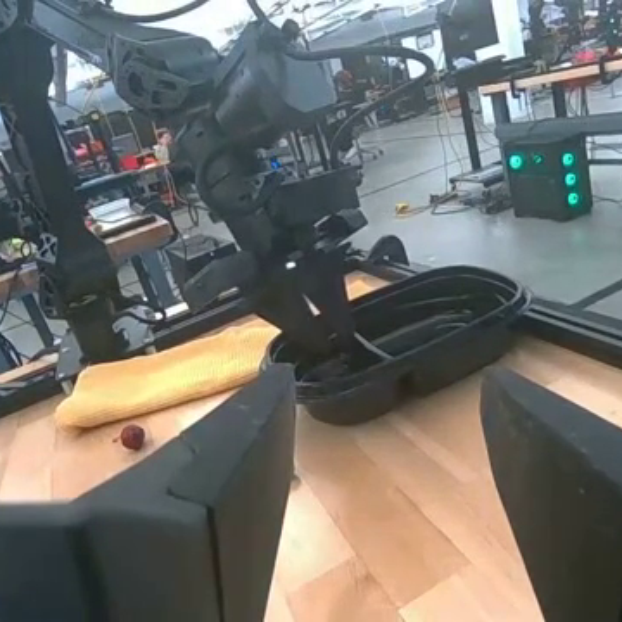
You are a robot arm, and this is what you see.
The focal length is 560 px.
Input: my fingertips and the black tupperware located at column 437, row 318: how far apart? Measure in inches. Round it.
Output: 18
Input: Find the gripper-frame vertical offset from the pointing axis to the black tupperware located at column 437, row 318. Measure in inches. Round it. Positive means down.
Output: 6
